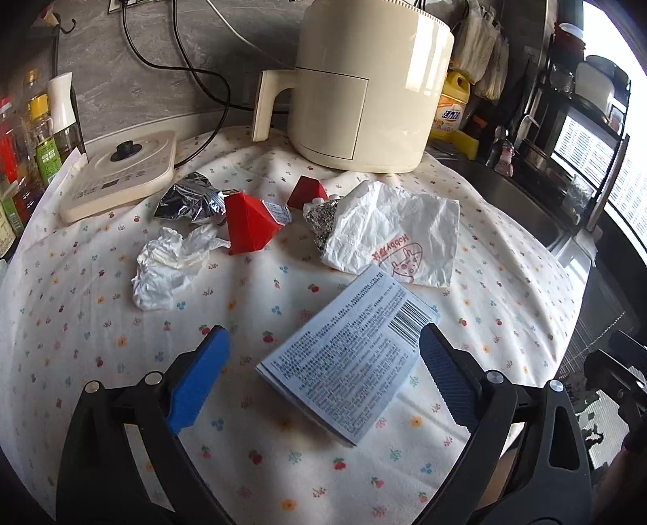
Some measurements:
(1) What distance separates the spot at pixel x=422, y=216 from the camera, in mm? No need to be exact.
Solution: 193
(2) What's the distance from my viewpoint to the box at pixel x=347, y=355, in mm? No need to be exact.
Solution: 120
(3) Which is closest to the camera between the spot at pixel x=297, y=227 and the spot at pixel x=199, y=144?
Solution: spot at pixel x=297, y=227
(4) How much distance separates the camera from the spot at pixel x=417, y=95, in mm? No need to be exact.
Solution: 254
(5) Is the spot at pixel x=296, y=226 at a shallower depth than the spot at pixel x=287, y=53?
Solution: yes
